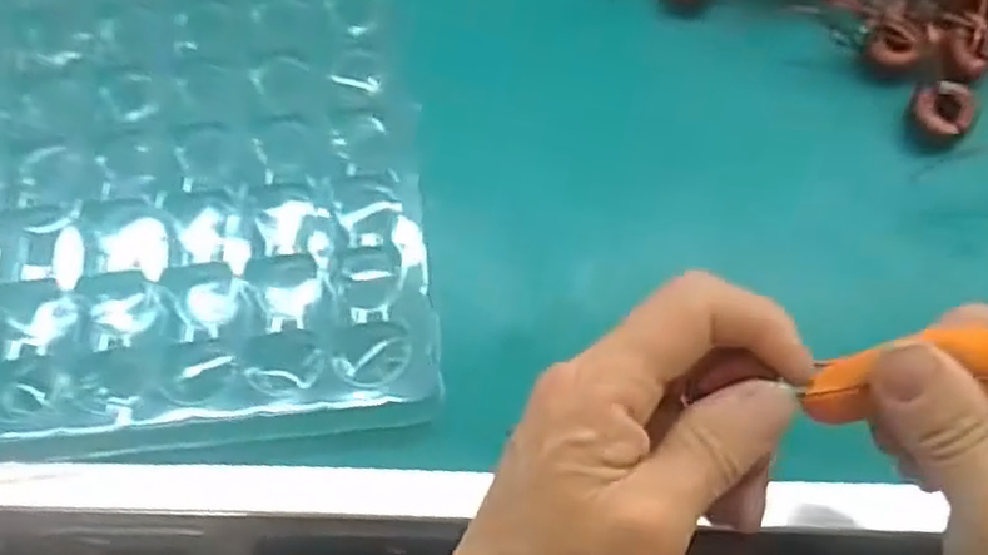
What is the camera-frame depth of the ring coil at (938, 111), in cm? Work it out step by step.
Edges: (908, 111), (976, 111)
Real size across the view ≈ 2.9 cm
Size in the image = 976 - 908 = 68 px
Focal length ≈ 860 px
Distance from the camera = focal length · real size / size in the image = 860 · 2.9 / 68 = 36.7 cm
